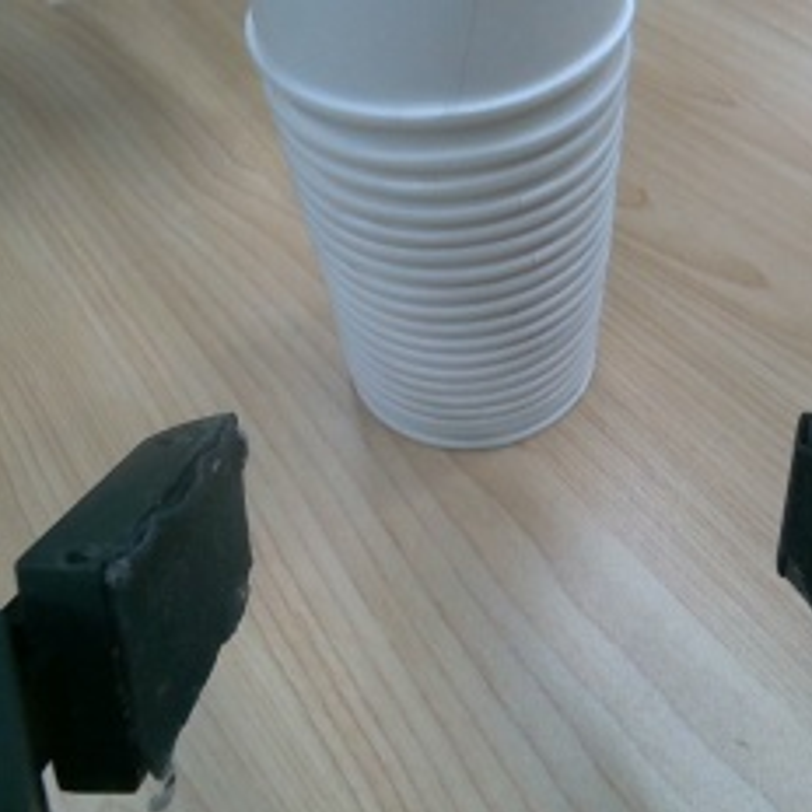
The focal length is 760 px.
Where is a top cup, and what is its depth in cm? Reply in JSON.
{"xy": [386, 61], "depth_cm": 12.0}
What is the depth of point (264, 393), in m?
0.225
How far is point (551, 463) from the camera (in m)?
0.204
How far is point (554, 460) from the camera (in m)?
0.205
